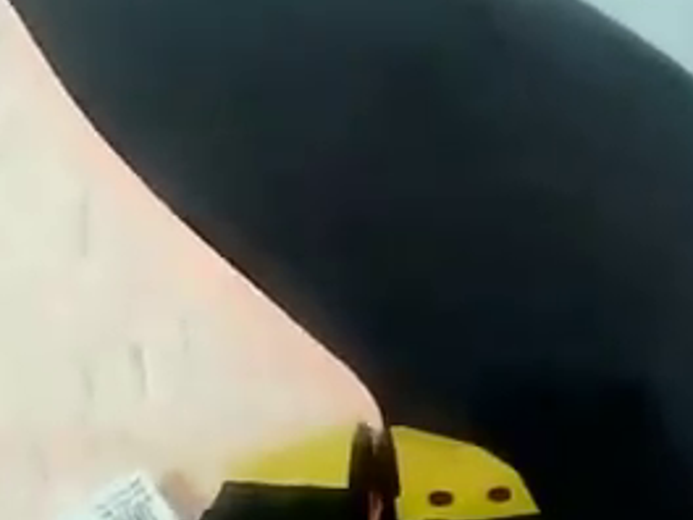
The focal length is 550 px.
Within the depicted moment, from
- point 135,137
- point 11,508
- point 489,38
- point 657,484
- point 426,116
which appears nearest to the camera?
point 11,508

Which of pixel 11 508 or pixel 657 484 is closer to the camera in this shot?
pixel 11 508

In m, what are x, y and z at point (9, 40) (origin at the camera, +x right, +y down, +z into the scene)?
(-0.150, -0.088, 0.196)

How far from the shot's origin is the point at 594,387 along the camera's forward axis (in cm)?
16.6

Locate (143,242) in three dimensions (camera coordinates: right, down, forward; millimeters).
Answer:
(-62, -4, 163)

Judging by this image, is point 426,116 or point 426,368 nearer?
point 426,368

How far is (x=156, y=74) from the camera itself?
0.206 m

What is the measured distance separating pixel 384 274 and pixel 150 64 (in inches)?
5.09

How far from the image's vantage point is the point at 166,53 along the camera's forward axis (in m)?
0.215

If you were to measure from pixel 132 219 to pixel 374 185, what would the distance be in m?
0.085

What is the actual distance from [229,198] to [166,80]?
6.6cm

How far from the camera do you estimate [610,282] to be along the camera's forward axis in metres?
0.193

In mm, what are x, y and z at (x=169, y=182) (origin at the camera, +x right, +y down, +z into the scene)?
(-60, -25, 179)

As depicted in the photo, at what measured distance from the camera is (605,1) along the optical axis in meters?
0.324

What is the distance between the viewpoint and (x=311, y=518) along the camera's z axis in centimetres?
8.5

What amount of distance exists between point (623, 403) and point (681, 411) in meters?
0.026

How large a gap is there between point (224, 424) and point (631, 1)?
1.169 ft

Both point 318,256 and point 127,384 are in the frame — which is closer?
point 127,384

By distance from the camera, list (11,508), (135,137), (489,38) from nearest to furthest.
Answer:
(11,508) < (135,137) < (489,38)

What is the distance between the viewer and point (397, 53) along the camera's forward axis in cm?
24.5

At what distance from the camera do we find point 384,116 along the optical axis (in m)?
0.218

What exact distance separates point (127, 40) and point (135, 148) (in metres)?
0.065

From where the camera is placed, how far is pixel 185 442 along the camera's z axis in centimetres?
13.0
